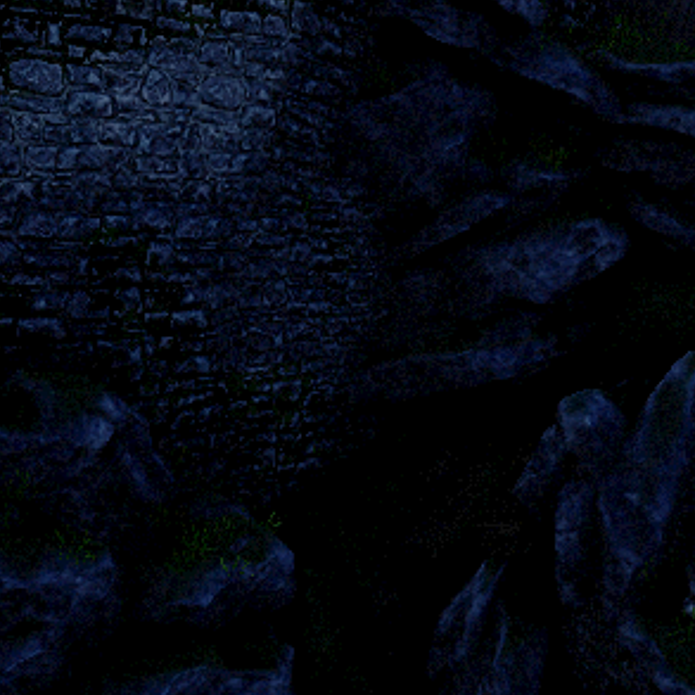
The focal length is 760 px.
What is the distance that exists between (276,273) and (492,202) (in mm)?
5054

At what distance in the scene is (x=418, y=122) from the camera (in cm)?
1670

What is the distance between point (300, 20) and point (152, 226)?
4928mm

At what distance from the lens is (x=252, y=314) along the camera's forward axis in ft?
52.6

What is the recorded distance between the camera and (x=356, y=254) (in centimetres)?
1738

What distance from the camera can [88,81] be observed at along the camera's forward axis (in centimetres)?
1252

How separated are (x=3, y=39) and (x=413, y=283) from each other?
33.4 feet

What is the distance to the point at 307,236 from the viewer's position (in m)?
16.5

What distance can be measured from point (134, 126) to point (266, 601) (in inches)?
359

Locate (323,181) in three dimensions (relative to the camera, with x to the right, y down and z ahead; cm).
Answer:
(-59, -350, 1637)

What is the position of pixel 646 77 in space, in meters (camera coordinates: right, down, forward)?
(6.45, -5.90, 17.68)

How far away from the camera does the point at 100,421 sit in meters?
12.1

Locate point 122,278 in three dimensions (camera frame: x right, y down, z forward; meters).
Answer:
(-4.21, -1.25, 13.74)

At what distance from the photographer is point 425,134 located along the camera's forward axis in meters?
16.8

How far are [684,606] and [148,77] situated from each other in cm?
1284

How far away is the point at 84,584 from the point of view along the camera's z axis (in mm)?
11240

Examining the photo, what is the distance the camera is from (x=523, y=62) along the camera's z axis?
17.0 m

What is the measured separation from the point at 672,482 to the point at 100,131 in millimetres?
12129
